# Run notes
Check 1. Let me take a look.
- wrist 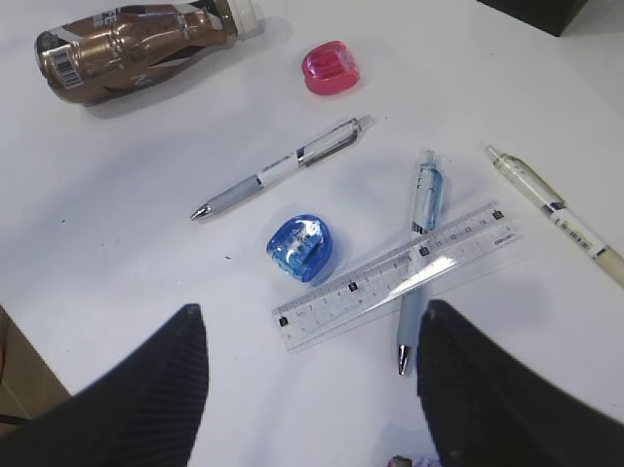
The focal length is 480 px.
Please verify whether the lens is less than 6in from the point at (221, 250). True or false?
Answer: false
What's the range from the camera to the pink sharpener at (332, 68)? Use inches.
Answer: 14.2
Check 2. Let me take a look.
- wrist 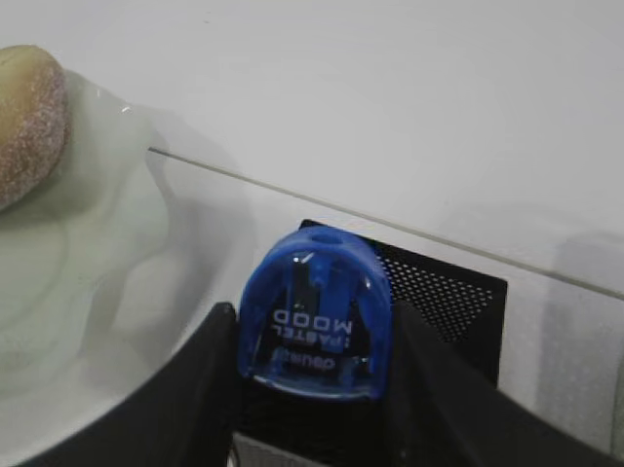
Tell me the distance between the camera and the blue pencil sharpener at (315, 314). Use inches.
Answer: 4.2
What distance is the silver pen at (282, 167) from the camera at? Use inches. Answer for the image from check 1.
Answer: 13.5
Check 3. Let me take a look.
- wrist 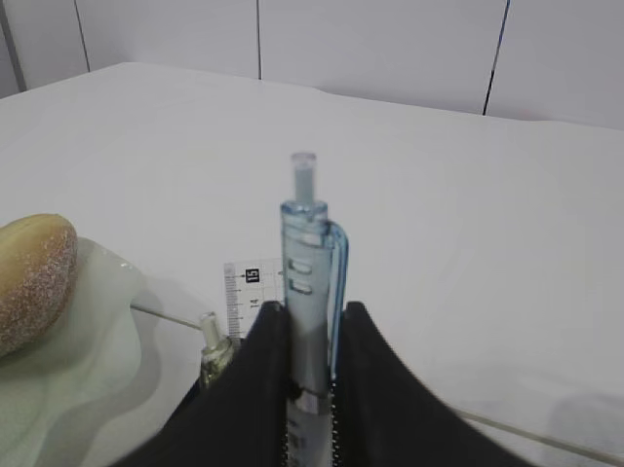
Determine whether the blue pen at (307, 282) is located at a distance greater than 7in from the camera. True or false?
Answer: false
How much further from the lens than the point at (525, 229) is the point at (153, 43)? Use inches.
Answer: 20.6
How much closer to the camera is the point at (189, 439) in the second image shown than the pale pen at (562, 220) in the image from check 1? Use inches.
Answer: 9.1
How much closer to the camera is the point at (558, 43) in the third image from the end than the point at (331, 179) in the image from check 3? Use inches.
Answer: 7.5
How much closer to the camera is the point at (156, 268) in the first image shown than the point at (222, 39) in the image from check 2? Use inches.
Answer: 2.8
